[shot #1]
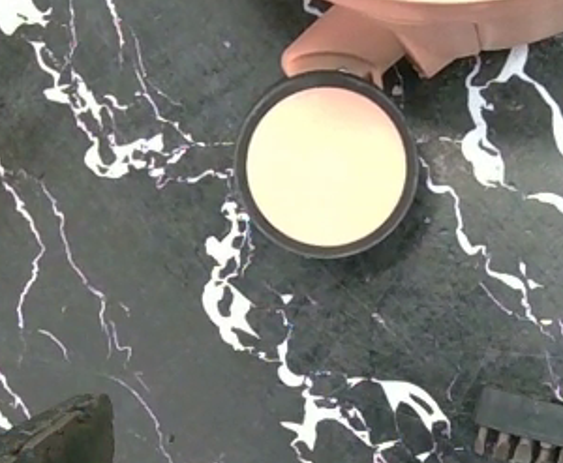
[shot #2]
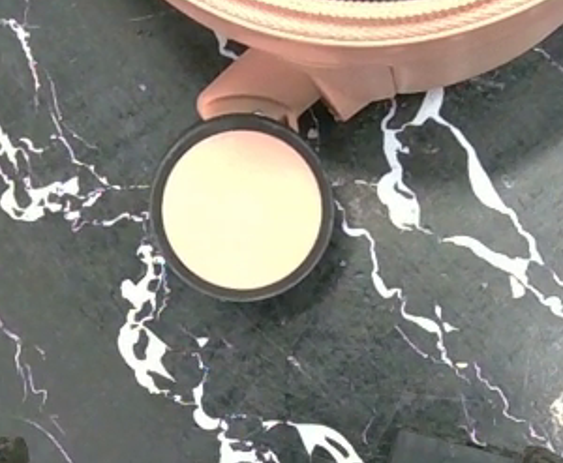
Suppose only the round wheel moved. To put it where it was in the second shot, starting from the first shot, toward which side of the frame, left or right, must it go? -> left
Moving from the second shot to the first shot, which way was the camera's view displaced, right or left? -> left
